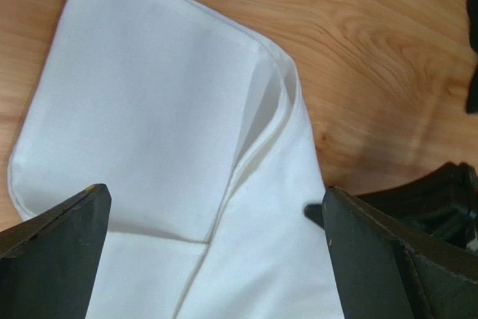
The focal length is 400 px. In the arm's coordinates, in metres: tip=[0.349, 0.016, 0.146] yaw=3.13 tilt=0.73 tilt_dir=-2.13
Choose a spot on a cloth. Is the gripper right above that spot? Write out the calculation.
Cloth: at (166, 116)
Spot straight below the gripper: (131, 124)
Error right in the picture ≈ 0.025 m
Error up in the picture ≈ 0.003 m
Picture right, in the arm's axes = (cos(yaw), sin(yaw)) = (cos(3.13), sin(3.13)) = (-1.000, 0.012)
Picture up, in the arm's axes = (-sin(yaw), cos(yaw)) = (-0.012, -1.000)
Move = error right · picture right + error up · picture up = 0.025 · (-1.000, 0.012) + 0.003 · (-0.012, -1.000) = (-0.025, -0.003) m
Target = tip + move = (0.349, 0.016) + (-0.025, -0.003) = (0.324, 0.013) m
Distance to move = √((-0.025)² + (-0.003)²) = 0.025 m
Lined up (within 0.02 m)? 0.025 ≥ 0.02, so no
